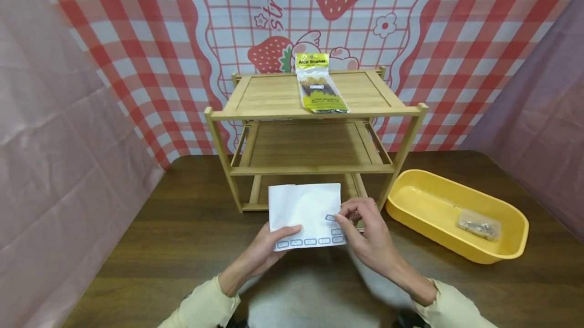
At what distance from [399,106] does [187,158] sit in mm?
654

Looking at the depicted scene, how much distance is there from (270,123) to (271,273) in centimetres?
40.9

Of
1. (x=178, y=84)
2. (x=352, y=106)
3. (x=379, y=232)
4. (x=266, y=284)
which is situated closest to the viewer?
(x=379, y=232)

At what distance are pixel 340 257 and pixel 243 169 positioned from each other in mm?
288

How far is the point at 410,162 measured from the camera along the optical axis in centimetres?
71.2

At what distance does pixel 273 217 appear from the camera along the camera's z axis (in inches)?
14.78

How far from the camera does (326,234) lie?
0.385 meters

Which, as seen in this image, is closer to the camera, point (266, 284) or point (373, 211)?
point (373, 211)

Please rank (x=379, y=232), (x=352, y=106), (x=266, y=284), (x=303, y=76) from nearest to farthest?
(x=379, y=232)
(x=352, y=106)
(x=266, y=284)
(x=303, y=76)

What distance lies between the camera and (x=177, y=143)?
0.707 m

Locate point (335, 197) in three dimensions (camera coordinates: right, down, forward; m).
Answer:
(0.086, 0.069, 0.396)

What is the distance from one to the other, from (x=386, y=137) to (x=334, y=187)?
360mm

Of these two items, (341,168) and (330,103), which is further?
(341,168)

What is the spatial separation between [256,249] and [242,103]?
0.273 meters

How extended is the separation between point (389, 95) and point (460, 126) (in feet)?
1.353

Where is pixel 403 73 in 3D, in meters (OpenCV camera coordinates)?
(0.276, -0.235, 0.524)

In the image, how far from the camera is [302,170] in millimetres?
449

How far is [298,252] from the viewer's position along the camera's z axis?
1.556 ft

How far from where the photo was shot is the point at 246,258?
35.0 cm

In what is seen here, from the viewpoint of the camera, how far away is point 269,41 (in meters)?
0.473

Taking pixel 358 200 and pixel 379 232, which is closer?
pixel 379 232

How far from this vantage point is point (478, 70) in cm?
53.4

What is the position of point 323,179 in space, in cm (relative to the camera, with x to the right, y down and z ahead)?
(10.2, 4.9, 62.3)
